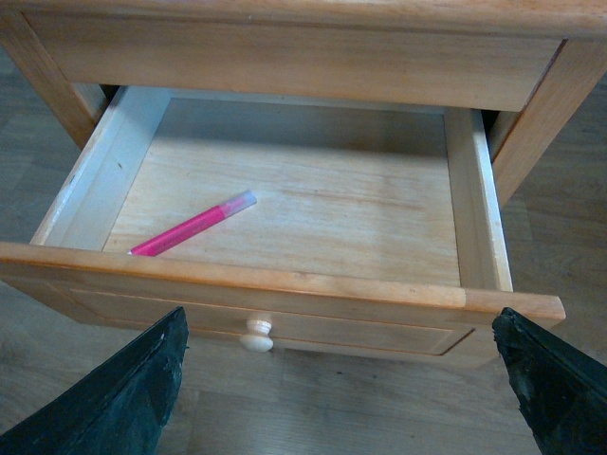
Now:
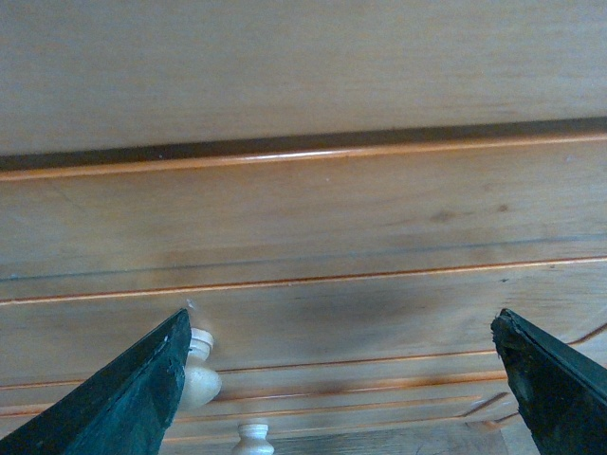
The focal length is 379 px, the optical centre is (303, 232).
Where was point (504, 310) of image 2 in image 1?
on the gripper
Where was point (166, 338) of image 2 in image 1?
on the gripper
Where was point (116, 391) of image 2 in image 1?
on the gripper
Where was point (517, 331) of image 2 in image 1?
on the gripper
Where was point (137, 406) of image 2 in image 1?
on the gripper
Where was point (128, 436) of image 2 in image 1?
on the gripper
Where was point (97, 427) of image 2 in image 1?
on the gripper
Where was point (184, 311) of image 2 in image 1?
on the gripper
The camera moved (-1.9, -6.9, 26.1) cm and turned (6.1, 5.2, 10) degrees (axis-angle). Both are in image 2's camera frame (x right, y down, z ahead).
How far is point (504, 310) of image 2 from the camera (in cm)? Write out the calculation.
Same point in image 1: it moves with the camera, so can't triangulate
Depth by eye ≈ 9.4 cm
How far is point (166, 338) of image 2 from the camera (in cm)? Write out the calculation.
Same point in image 1: it moves with the camera, so can't triangulate
Depth by eye ≈ 8.2 cm
